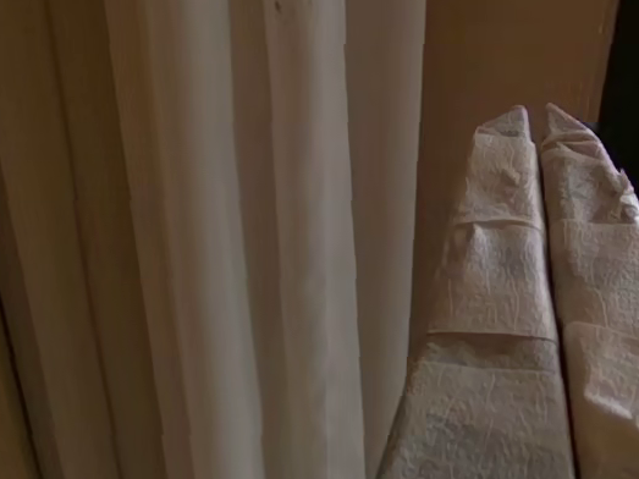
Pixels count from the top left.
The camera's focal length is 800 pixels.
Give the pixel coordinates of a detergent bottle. detergent bottle not found
Can you tell if the spot at pixel 183,80 is closer to the camera than the spot at pixel 6,477? yes
